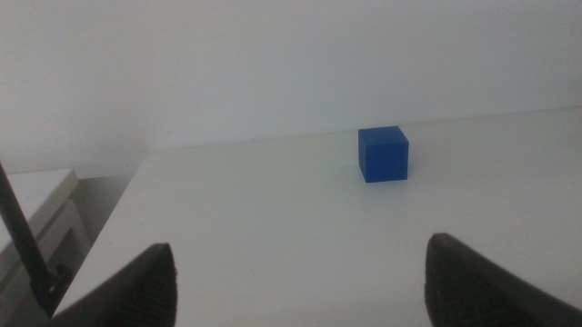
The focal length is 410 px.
- In the approach direction, what's the distance between the fingertips and the blue cube?
- 35.3 cm
- Quick one: is the blue cube leftward of the tool tip?
- No
